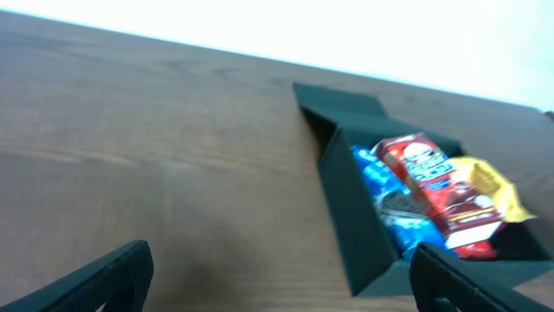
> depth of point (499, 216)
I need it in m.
0.268
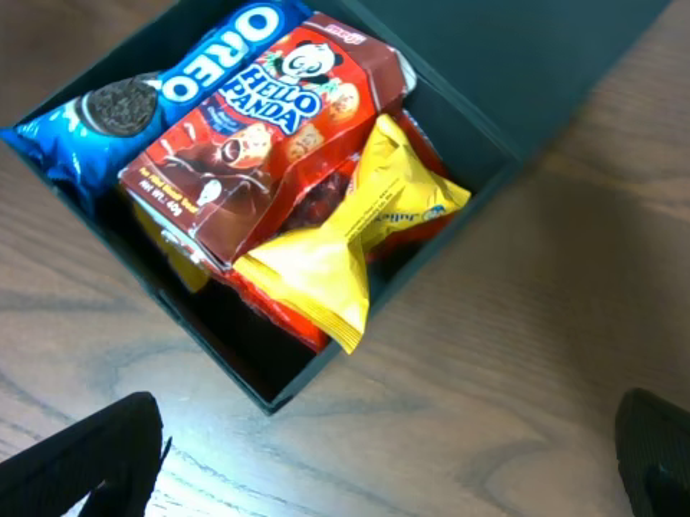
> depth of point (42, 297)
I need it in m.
0.305
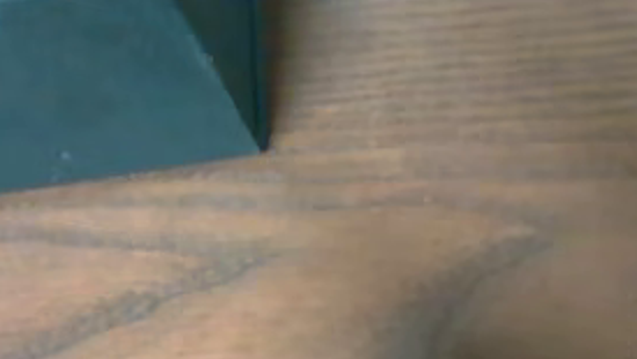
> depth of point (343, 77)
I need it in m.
0.250
